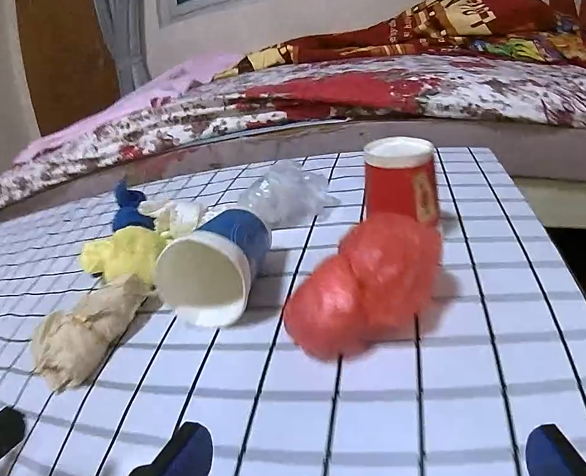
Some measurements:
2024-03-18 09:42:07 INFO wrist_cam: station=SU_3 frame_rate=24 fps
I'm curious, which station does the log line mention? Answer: The log line gives the station as SU_3.
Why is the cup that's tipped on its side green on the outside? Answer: It's blue, not green.
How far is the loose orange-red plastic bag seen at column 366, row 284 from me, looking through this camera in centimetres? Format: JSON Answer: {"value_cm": 21}
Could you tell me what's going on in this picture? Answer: Two paper cups, a crumpled red plastic bag and several other crumpled items sit on a white surface with dark grid lines, with a patterned bed behind them.
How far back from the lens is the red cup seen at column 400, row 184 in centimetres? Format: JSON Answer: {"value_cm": 27}
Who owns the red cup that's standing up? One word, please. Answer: Unknown
